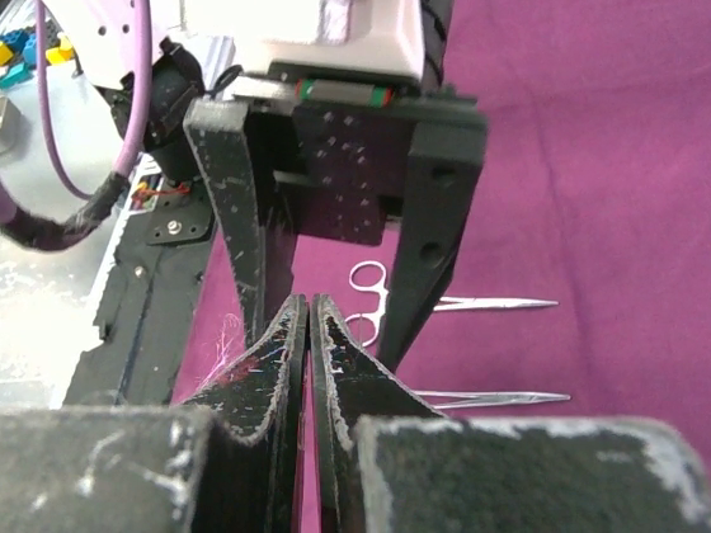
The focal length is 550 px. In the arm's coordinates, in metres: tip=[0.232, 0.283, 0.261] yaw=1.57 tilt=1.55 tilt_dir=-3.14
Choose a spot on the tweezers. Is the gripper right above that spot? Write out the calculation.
Tweezers: pixel (469, 399)
Going straight down, the gripper lands at: (424, 509)
Error right in the picture ~ 0.037 m
Error up in the picture ~ 0.065 m
Picture right, in the arm's axes = (cos(yaw), sin(yaw)) = (cos(1.57), sin(1.57)) = (0.001, 1.000)
Picture up, in the arm's axes = (-sin(yaw), cos(yaw)) = (-1.000, 0.001)
Move = error right * picture right + error up * picture up = 0.037 * (0.001, 1.000) + 0.065 * (-1.000, 0.001) = (-0.065, 0.037) m
Goal = tip + move = (0.232, 0.283) + (-0.065, 0.037) = (0.167, 0.320) m
Length of the move = sqrt((-0.065)**2 + 0.037**2) = 0.075 m
Lined up (within 0.02 m)? 0.075 >= 0.02, so no
